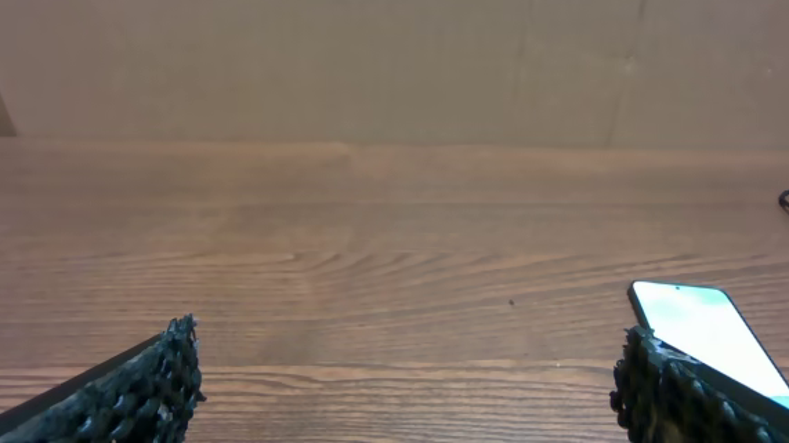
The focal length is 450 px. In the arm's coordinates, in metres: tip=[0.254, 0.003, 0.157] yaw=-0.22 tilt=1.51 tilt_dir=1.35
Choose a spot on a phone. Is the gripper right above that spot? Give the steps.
Phone: pixel (692, 316)
Spot straight below the gripper: below the image
Error right in the image: about 0.214 m
Error up in the image: about 0.179 m
Image right, in the arm's axes = (cos(yaw), sin(yaw)) = (cos(-0.22), sin(-0.22)) = (0.976, -0.218)
Image up, in the arm's axes = (-sin(yaw), cos(yaw)) = (0.218, 0.976)
Move = error right * image right + error up * image up = 0.214 * (0.976, -0.218) + 0.179 * (0.218, 0.976) = (0.248, 0.128) m
New position = tip + move = (0.254, 0.003) + (0.248, 0.128) = (0.502, 0.131) m
Distance to move = sqrt(0.248^2 + 0.128^2) = 0.279 m
Lined up (within 0.02 m)? 0.279 >= 0.02, so no
